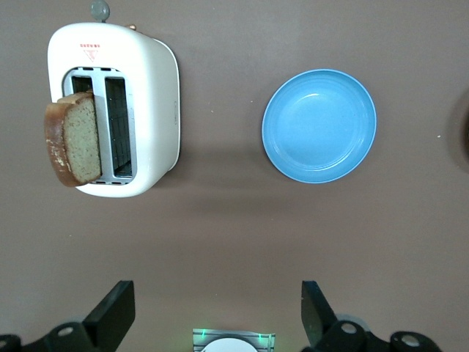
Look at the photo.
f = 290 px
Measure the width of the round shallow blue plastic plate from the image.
19.5 cm
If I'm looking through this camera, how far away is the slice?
31.1 cm
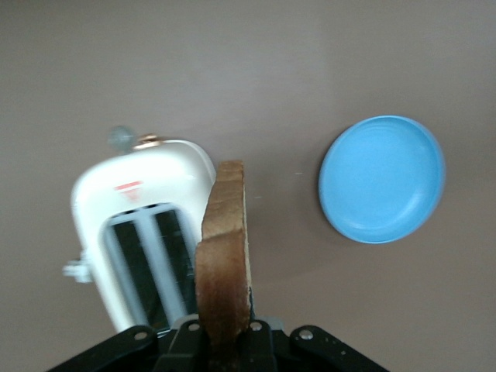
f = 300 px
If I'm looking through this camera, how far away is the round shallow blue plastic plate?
47.4 cm
